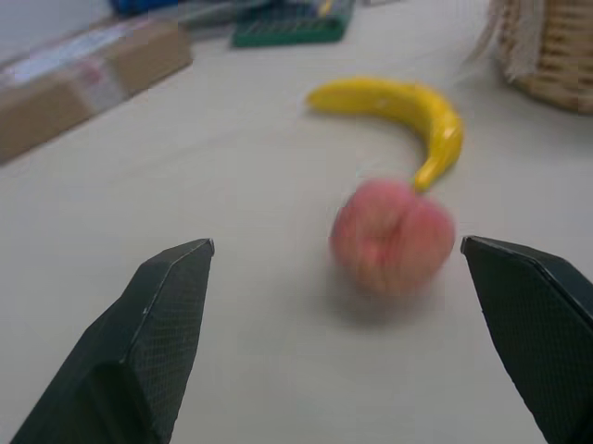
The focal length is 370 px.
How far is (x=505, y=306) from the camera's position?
0.08 meters

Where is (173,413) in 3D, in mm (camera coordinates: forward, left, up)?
(70, 24, -37)

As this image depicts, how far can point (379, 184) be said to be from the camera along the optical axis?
0.575 feet

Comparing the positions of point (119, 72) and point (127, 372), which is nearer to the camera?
point (127, 372)

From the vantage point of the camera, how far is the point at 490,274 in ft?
0.29

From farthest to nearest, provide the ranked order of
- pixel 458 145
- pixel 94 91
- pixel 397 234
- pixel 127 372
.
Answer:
pixel 94 91
pixel 458 145
pixel 397 234
pixel 127 372

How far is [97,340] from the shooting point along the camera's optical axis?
0.193 feet

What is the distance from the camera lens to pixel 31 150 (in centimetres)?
39.4

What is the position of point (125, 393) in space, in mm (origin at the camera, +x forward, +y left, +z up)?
(57, 27, -27)

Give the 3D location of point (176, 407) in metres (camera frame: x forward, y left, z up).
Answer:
(0.072, 0.024, -0.037)

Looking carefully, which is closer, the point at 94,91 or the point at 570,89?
the point at 570,89

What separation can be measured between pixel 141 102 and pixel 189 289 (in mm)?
416

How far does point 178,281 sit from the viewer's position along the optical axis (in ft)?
0.25

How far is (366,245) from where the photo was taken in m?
0.16

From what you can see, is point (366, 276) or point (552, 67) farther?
point (552, 67)

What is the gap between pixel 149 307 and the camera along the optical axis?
0.207 ft

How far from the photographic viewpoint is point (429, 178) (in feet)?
0.73

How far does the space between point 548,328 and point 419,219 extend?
92mm

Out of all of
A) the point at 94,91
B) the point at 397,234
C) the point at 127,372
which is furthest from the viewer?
the point at 94,91

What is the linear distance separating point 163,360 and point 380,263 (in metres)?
0.11

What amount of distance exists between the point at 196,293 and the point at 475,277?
0.07m

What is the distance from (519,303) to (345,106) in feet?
0.85

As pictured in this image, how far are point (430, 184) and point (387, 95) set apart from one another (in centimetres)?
9.0
